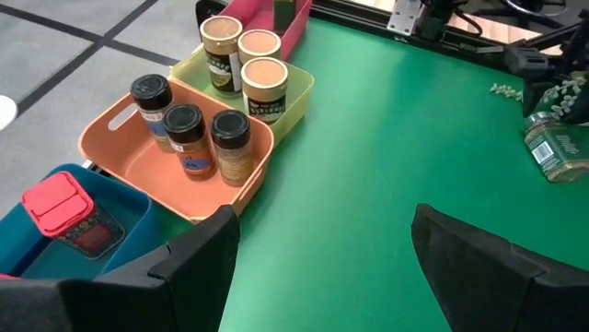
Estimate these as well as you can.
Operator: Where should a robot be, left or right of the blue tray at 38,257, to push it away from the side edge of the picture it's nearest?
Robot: left
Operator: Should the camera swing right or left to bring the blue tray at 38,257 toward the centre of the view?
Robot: left
